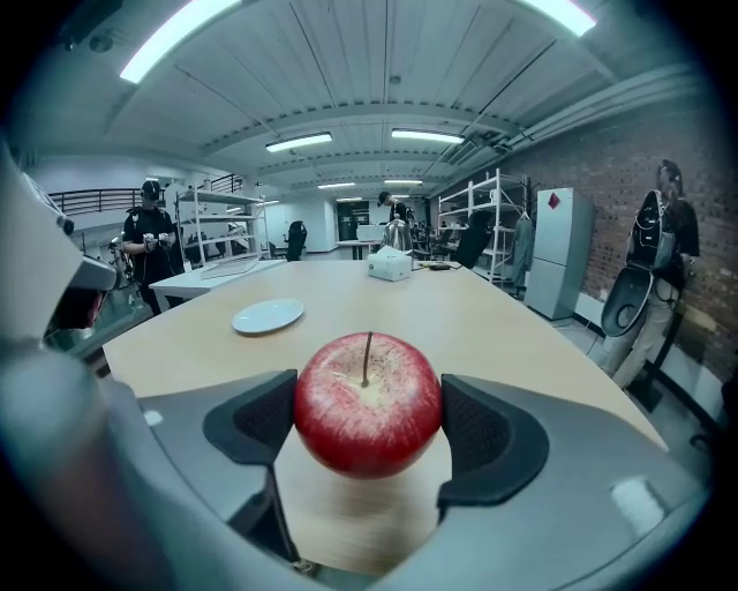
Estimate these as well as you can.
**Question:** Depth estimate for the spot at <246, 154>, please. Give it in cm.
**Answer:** 266 cm

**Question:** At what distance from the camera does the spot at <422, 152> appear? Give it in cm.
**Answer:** 344 cm

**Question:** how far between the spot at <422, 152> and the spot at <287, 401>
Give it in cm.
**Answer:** 488 cm

